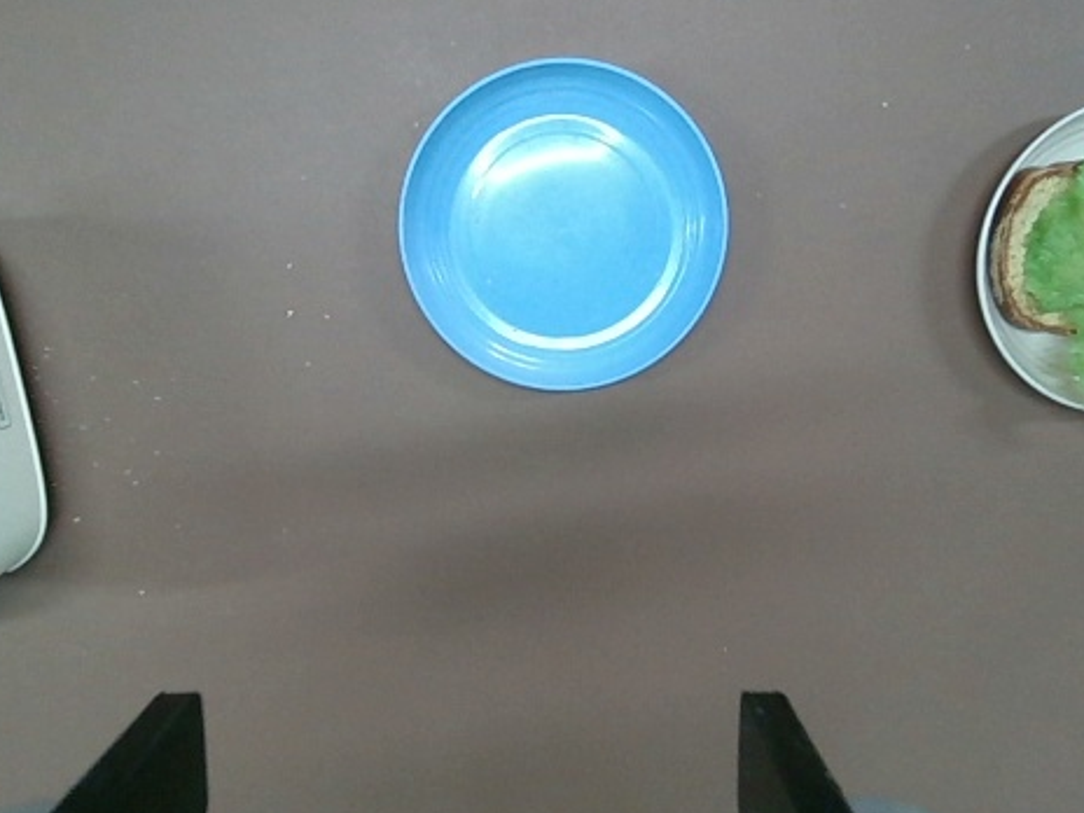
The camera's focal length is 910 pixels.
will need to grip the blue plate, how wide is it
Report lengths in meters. 0.199
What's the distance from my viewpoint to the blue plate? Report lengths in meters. 0.562
